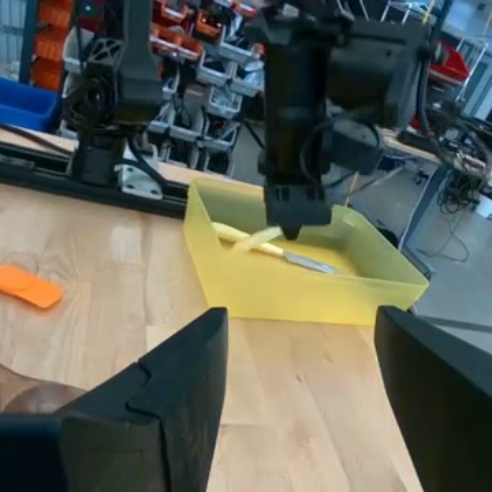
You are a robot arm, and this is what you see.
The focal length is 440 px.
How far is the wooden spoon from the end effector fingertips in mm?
233 millimetres
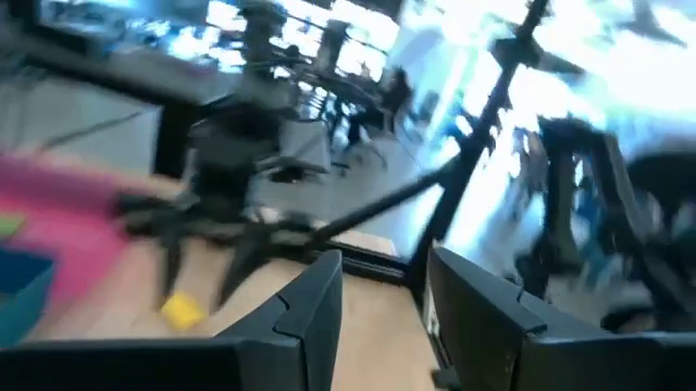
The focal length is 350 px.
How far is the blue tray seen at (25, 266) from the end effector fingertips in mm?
412 millimetres
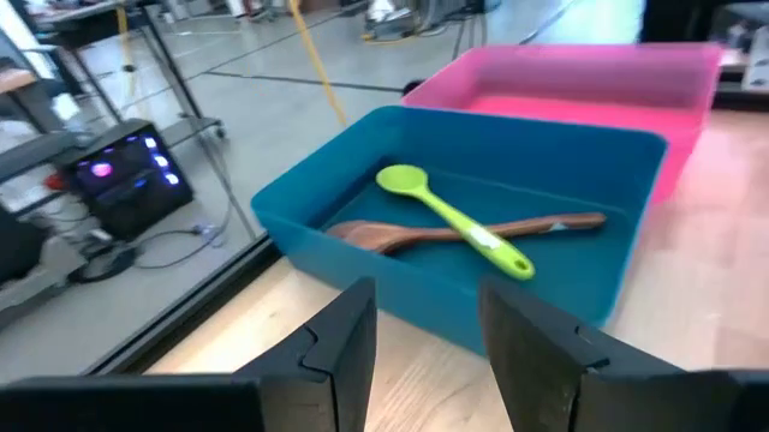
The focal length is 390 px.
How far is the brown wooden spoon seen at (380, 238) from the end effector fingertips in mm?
201 millimetres
